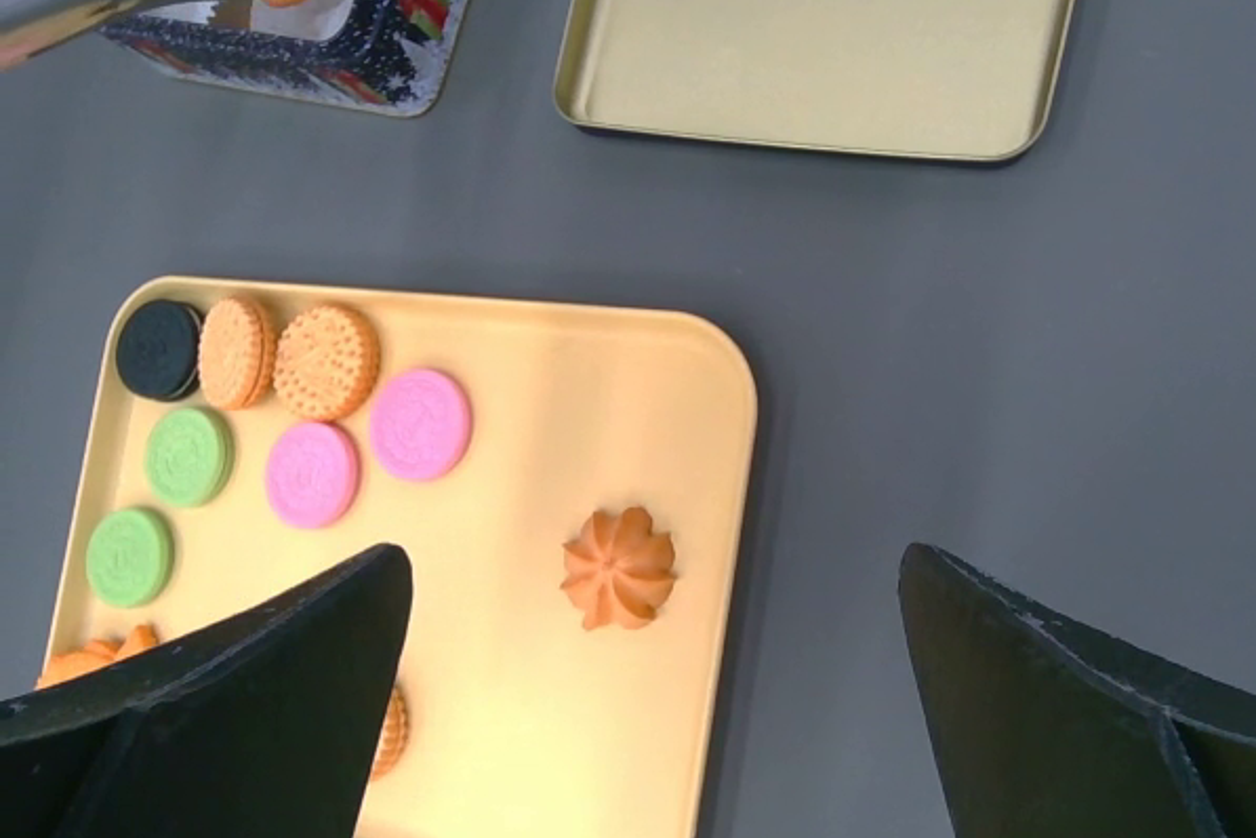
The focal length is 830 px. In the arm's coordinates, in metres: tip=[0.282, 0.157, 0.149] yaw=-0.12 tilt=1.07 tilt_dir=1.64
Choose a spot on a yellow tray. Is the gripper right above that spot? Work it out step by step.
Yellow tray: at (535, 813)
Going straight down, the gripper lands at: (791, 576)
Error right in the image ≈ -0.095 m
Error up in the image ≈ -0.084 m
Image right, in the arm's axes = (cos(yaw), sin(yaw)) = (cos(-0.12), sin(-0.12)) = (0.993, -0.120)
Image up, in the arm's axes = (-sin(yaw), cos(yaw)) = (0.120, 0.993)
Move = error right × image right + error up × image up = -0.095 × (0.993, -0.120) + (-0.084) × (0.120, 0.993) = (-0.104, -0.072) m
Target = tip + move = (0.282, 0.157) + (-0.104, -0.072) = (0.178, 0.085) m
Length of the move = √((-0.104)² + (-0.072)²) = 0.126 m
Lined up (within 0.02 m)? 0.126 ≥ 0.02, so no
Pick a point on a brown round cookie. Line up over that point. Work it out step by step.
Brown round cookie: at (329, 344)
Going straight down, the gripper lands at: (791, 576)
Error right in the image ≈ -0.183 m
Error up in the image ≈ 0.093 m
Image right, in the arm's axes = (cos(yaw), sin(yaw)) = (cos(-0.12), sin(-0.12)) = (0.993, -0.120)
Image up, in the arm's axes = (-sin(yaw), cos(yaw)) = (0.120, 0.993)
Move = error right × image right + error up × image up = -0.183 × (0.993, -0.120) + 0.093 × (0.120, 0.993) = (-0.171, 0.114) m
Target = tip + move = (0.282, 0.157) + (-0.171, 0.114) = (0.111, 0.271) m
Length of the move = √((-0.171)² + 0.114²) = 0.206 m
Lined up already (within 0.02 m)? 0.206 ≥ 0.02, so no
